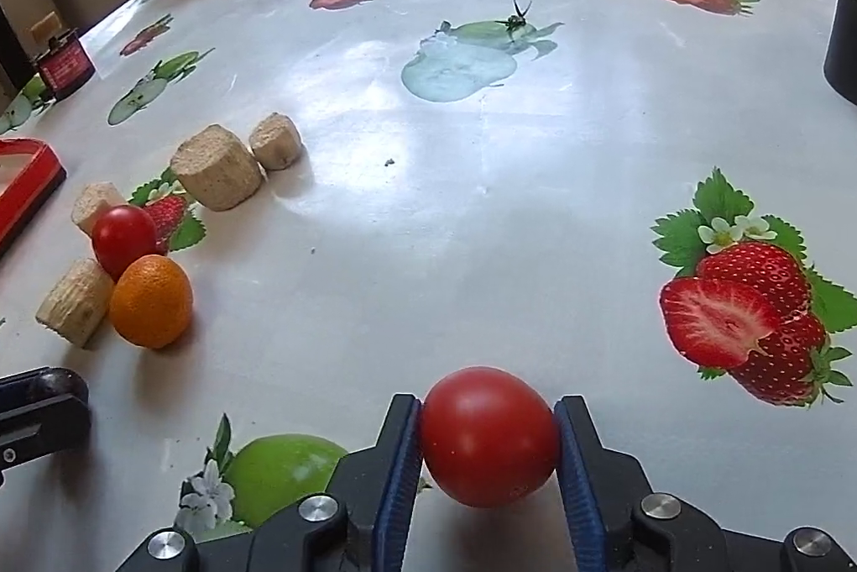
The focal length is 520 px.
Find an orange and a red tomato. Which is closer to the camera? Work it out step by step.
Orange: at (151, 299), depth ≈ 15.6 cm
Red tomato: at (487, 432), depth ≈ 10.2 cm
Depths: 10.2 < 15.6
Answer: red tomato
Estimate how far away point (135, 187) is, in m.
0.244
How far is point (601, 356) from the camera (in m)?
0.150
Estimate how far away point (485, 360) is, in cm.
15.4
